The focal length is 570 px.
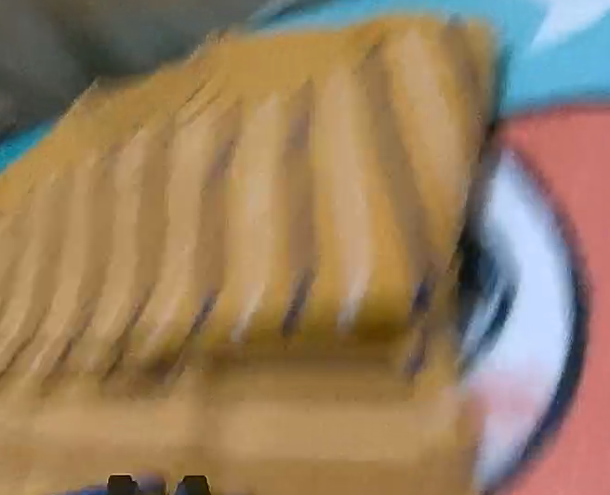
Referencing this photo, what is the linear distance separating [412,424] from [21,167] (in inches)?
14.21

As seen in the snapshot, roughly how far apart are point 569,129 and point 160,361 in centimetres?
21.0

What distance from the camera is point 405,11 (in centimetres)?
31.6

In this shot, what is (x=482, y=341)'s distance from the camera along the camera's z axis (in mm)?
207

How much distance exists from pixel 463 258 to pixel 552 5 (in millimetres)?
159

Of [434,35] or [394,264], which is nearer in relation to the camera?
[394,264]

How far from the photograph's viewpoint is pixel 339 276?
0.205 m

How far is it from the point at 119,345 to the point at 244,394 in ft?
0.225

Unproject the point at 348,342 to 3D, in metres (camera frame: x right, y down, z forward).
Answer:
(0.016, 0.034, 0.210)

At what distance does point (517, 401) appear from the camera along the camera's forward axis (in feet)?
0.624

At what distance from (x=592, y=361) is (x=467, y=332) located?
2.00 inches

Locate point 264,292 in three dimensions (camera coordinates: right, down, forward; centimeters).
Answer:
(-1.5, 1.7, 21.8)

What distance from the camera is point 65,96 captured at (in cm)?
51.3

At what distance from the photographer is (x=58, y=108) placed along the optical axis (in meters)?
0.528

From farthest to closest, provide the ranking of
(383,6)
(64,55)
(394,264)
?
(64,55) > (383,6) > (394,264)

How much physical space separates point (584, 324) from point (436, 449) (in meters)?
0.072

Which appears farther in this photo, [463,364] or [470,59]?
[470,59]

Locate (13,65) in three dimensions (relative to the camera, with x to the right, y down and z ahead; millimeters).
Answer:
(-259, -182, 469)

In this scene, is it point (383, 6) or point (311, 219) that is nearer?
point (311, 219)

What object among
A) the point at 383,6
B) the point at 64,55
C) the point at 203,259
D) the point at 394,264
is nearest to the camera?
the point at 394,264

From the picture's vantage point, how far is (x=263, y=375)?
8.70 inches

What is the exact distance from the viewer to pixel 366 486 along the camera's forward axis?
189mm

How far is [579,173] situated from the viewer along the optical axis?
0.725 ft
